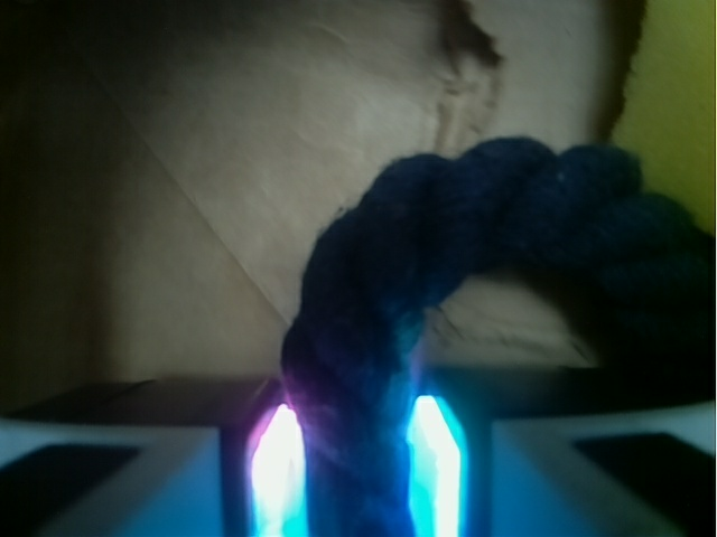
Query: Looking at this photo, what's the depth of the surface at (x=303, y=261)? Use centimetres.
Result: 6.5cm
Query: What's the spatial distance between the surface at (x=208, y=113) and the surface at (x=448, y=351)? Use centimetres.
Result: 6.0cm
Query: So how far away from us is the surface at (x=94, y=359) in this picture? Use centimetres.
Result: 7.1cm
